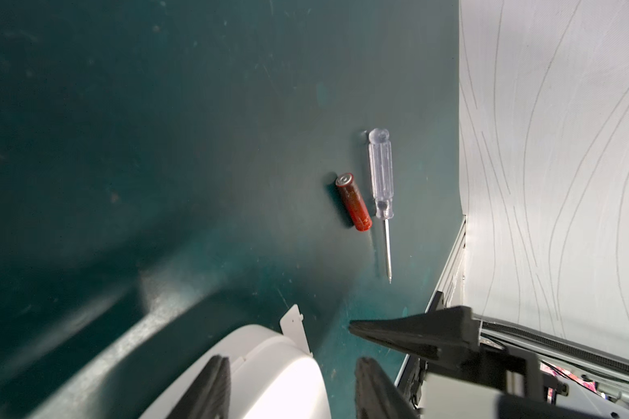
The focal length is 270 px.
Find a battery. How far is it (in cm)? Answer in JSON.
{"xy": [354, 201], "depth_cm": 19.9}
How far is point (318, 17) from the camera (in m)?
0.163
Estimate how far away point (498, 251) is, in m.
0.587
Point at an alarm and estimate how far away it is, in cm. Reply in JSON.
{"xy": [270, 387], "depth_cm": 10.6}
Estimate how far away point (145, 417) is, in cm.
10.6
